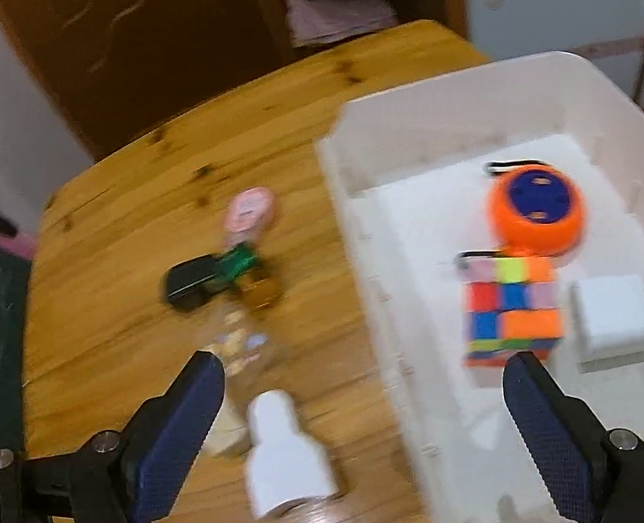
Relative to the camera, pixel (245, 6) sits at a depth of 1.161 metres.
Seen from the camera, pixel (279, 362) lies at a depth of 0.297 metres.
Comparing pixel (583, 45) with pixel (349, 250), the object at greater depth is pixel (583, 45).
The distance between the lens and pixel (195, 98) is 1.398 metres.
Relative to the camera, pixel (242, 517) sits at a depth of 0.239 metres.
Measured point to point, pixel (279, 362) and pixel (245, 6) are 1.290 metres apart.
